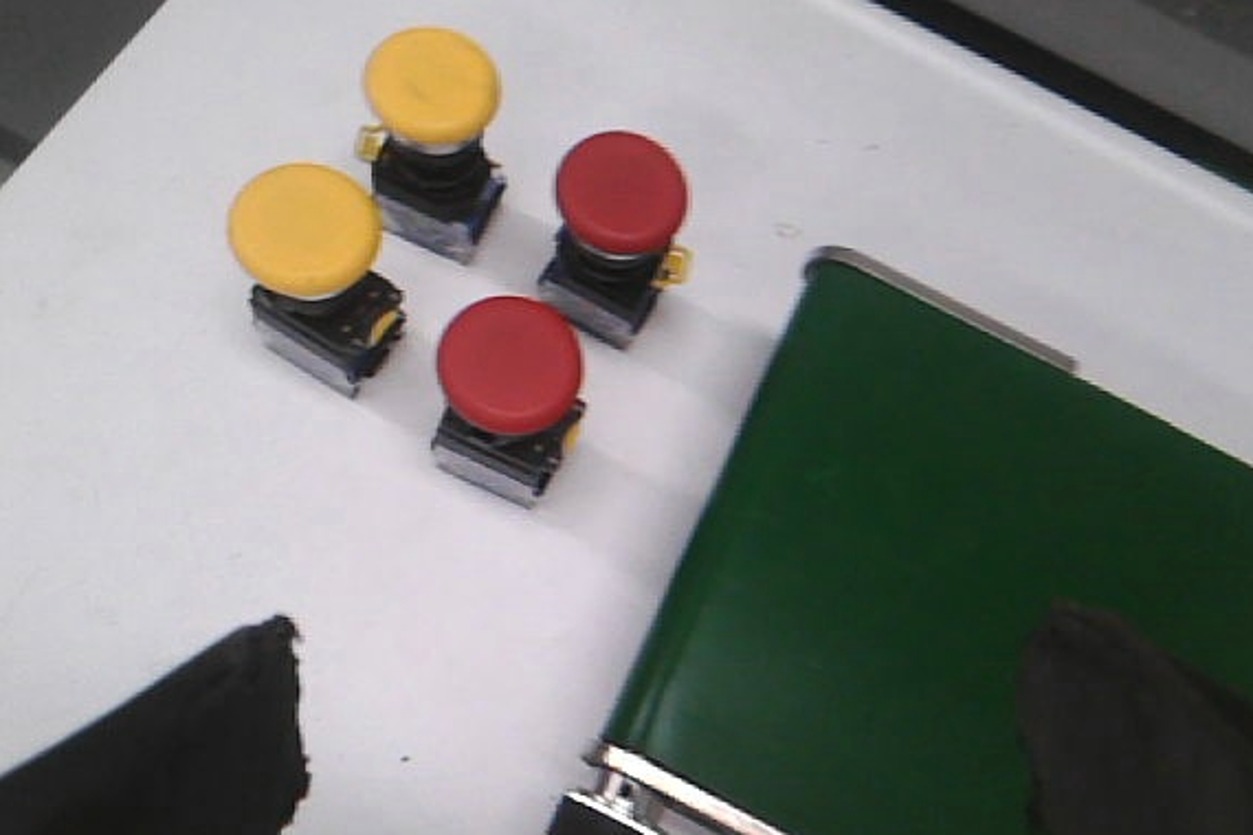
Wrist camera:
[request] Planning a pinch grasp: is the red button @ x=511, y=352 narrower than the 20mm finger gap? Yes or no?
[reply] No
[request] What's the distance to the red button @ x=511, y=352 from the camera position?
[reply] 277mm
